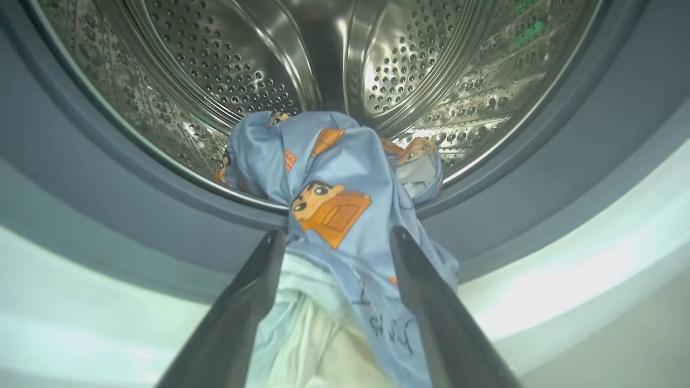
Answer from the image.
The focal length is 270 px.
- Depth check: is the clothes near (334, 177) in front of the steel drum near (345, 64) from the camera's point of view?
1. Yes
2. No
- 1. Yes
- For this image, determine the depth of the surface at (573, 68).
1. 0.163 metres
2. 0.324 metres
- 1. 0.163 metres
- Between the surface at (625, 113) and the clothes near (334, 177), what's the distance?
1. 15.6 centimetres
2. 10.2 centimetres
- 1. 15.6 centimetres
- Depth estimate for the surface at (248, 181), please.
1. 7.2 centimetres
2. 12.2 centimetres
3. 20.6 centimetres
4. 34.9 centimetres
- 3. 20.6 centimetres
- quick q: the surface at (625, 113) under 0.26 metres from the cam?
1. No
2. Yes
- 2. Yes
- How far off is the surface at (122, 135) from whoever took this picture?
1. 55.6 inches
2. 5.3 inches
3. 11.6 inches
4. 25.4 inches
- 2. 5.3 inches
